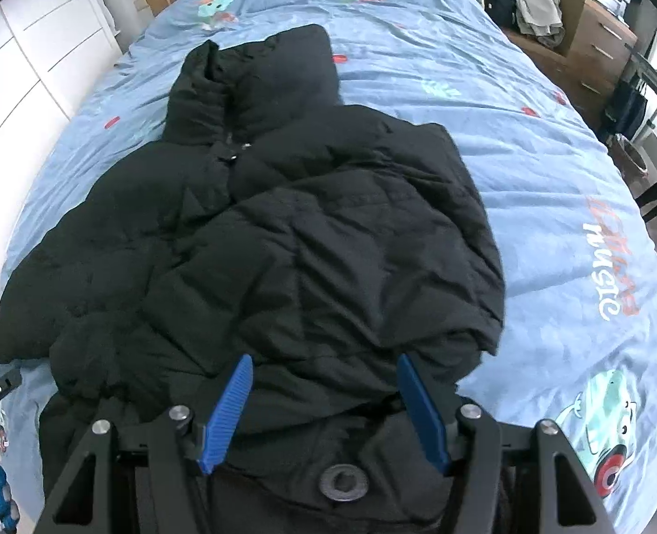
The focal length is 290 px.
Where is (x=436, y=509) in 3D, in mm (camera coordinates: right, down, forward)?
(66, 144, 116)

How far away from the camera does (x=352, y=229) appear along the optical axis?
0.627 feet

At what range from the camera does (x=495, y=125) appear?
0.347 metres

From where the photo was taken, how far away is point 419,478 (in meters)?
0.133

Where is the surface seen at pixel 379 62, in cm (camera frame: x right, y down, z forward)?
(9.6, -38.5, 43.0)

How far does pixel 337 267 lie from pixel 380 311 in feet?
0.124

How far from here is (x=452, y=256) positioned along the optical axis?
0.601ft

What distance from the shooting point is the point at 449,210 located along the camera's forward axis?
206mm

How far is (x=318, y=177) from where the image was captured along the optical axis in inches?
8.50

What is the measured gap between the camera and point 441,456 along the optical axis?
59 millimetres

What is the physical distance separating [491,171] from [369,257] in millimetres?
253

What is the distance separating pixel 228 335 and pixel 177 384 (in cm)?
5.8

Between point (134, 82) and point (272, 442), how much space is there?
0.908 meters

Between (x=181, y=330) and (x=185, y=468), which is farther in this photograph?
(x=181, y=330)

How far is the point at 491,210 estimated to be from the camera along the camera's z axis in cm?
28.4

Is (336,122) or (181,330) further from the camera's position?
(336,122)

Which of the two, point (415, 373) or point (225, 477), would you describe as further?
point (225, 477)

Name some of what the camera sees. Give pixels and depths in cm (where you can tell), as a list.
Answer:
- snap button [344, 483]: 13.7 cm
- wooden dresser [599, 37]
- blue bed [562, 191]: 29.1 cm
- large black puffer jacket [273, 228]: 19.0 cm
